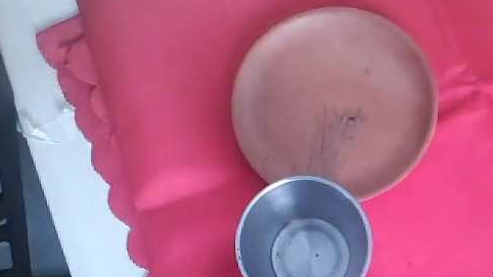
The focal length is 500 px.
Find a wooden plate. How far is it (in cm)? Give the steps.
Pixel: (335, 92)
Endpoints: (236, 81), (436, 118)
Apparent size = √((436 - 236)² + (118 - 81)²) = 203 px
Real size ≈ 14.9 cm
Depth = focal length · real size / apparent size = 500 · 14.9 / 203 = 36.7 cm
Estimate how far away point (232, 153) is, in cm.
37.8
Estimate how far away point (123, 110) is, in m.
0.392
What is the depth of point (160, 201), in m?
0.376
